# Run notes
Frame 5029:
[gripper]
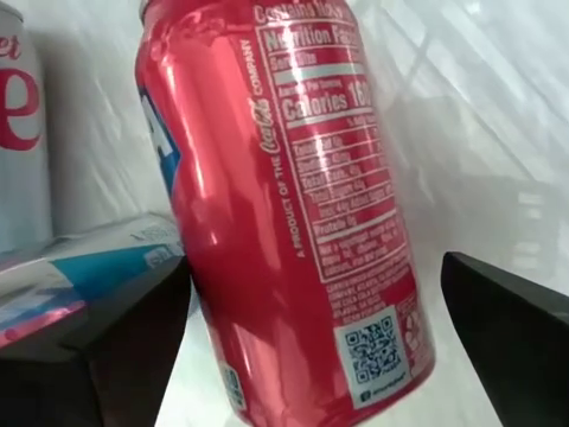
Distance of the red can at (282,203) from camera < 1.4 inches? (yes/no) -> No.
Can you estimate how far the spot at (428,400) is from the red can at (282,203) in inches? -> Approx. 4.7 inches.
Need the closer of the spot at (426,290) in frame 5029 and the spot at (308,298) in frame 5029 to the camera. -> The spot at (308,298) in frame 5029.
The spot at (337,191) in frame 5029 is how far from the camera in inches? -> Approx. 3.5 inches.
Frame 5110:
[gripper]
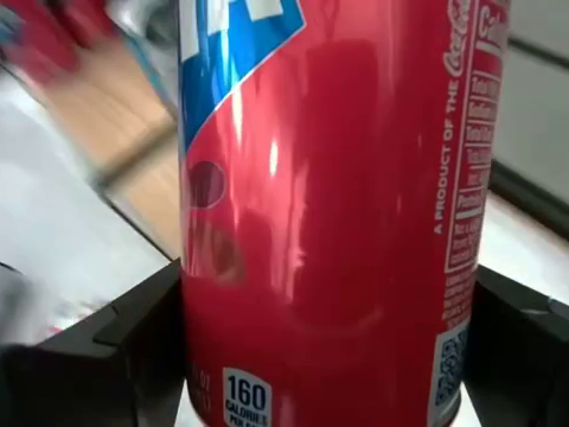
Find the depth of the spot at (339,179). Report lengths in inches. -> Approx. 2.5 inches.
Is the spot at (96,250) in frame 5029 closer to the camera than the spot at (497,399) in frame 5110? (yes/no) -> No.
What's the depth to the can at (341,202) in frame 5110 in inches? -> Approx. 2.5 inches.
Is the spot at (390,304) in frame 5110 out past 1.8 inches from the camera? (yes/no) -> Yes.
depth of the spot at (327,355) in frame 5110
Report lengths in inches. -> Approx. 2.7 inches.
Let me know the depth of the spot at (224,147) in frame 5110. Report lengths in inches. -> Approx. 2.7 inches.
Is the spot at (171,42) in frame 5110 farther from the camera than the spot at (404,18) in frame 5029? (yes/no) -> Yes.
